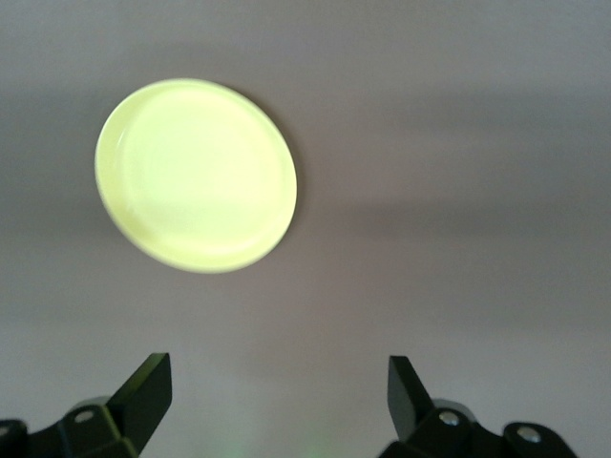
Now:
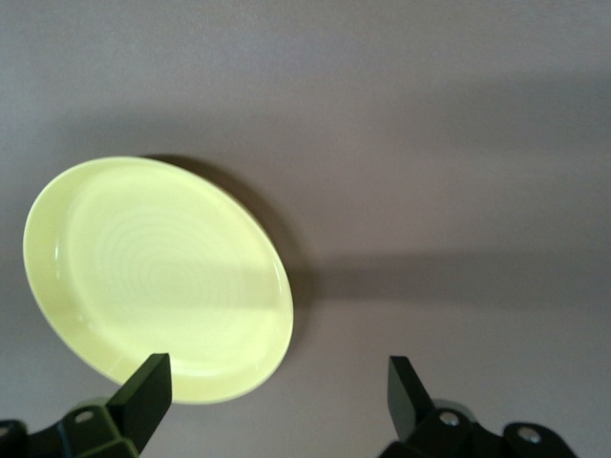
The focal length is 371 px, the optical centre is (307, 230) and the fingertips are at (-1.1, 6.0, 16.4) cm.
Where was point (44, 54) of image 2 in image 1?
[126, 1]
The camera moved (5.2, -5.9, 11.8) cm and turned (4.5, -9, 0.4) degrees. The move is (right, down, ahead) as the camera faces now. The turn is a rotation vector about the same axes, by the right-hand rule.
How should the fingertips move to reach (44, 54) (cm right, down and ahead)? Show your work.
In image 1: (126, 1)
Lens distortion: small
With the camera's turn undone = (126, 1) rotated by (-4.5, 9, -0.4) degrees = (198, 52)
Parallax in x = 198 - 44 = 154 px
Pixels from centre = 198 - 307 = -109 px
Depth = (focal length * move right - pixels from centre * move ahead) / parallax = (371 * 5.2 - (-109) * 11.8) / 154 = (1929.2 - (-1286.2)) / 154 = 3215.4 / 154 = 20.9 cm
Right of the camera ≈ -15.0 cm
Down from the camera ≈ -10.0 cm
Offset = (right, down, depth) - fingertips = (-15.0, -10.0, 20.9) - (-1.1, 6.0, 16.4) = (-13.9, -16.0, 4.5) cm
Between the fingers? no
